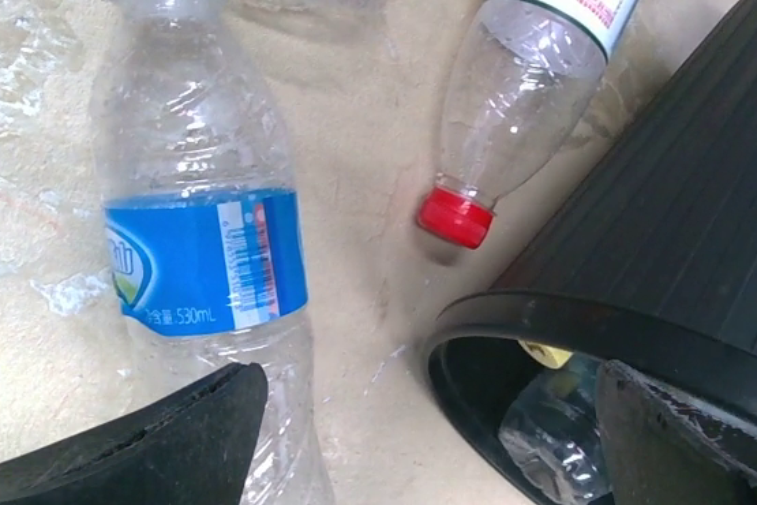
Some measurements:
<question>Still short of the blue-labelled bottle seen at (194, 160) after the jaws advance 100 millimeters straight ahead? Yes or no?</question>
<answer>no</answer>
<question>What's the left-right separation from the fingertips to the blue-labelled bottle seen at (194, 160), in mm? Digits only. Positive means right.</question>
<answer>-70</answer>
